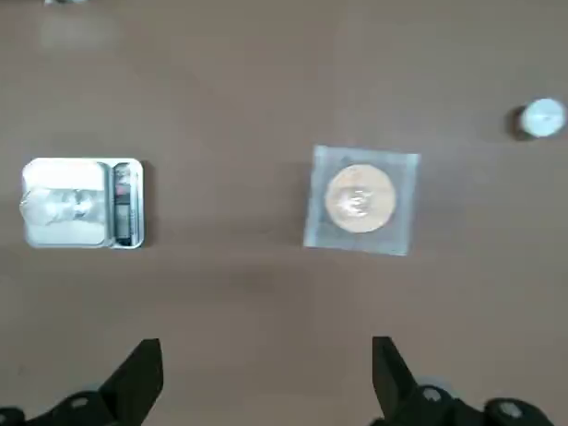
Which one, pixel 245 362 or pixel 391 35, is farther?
pixel 245 362

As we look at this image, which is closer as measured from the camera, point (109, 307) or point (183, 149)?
point (183, 149)

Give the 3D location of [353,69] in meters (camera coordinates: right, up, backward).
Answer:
(0.106, 0.219, -0.543)

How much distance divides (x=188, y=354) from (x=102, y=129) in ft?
1.35

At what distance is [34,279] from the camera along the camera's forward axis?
0.65 meters

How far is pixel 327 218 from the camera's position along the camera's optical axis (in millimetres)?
444

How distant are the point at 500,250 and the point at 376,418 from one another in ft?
1.09

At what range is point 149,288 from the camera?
61.8cm

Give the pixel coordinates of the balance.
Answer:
[124,203]

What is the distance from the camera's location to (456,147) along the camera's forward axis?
53.0cm

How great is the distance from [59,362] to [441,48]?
838mm

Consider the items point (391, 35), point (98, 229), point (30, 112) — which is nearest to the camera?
point (391, 35)

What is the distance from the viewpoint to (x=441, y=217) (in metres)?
0.54

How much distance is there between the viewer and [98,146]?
61.2 centimetres

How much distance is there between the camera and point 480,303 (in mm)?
541

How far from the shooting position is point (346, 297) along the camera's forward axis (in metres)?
0.57

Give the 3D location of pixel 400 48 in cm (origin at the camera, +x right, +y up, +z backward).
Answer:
(17.5, 24.7, -53.1)

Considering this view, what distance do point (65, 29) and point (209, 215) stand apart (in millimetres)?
398
